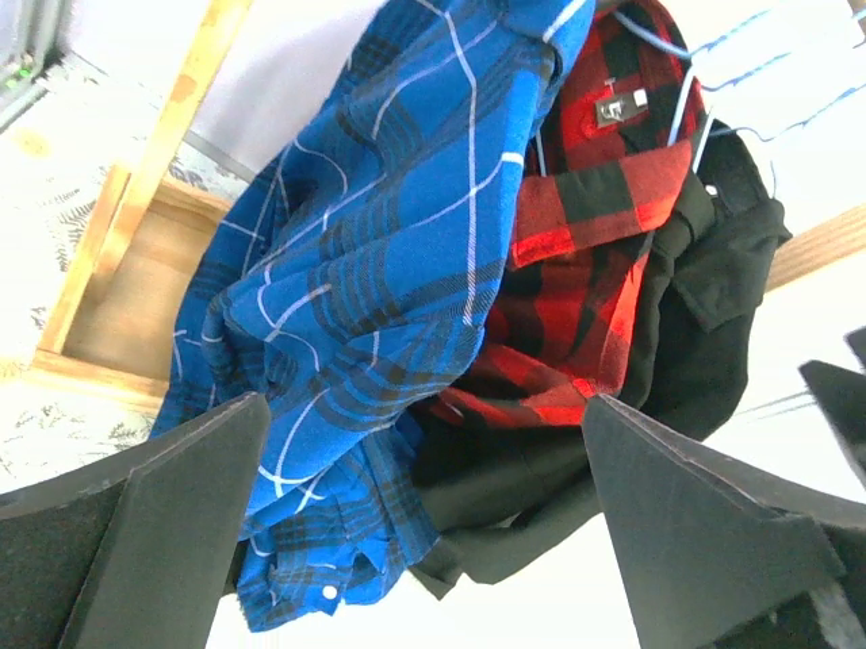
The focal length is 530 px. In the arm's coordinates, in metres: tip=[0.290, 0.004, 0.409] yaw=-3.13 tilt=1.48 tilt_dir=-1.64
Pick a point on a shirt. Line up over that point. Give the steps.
Shirt: at (560, 321)
Going straight down, the gripper lands at: (97, 570)
Error right in the image ≈ 0.157 m
Error up in the image ≈ 0.124 m
Image right, in the arm's axes = (cos(yaw), sin(yaw)) = (cos(-3.13), sin(-3.13)) = (-1.000, -0.012)
Image up, in the arm's axes = (-sin(yaw), cos(yaw)) = (0.012, -1.000)
Move = error right × image right + error up × image up = 0.157 × (-1.000, -0.012) + 0.124 × (0.012, -1.000) = (-0.156, -0.126) m
Target = tip + move = (0.290, 0.004) + (-0.156, -0.126) = (0.134, -0.122) m
Distance to move = √((-0.156)² + (-0.126)²) = 0.201 m
Lined up to begin with (within 0.02 m)? 0.201 ≥ 0.02, so no
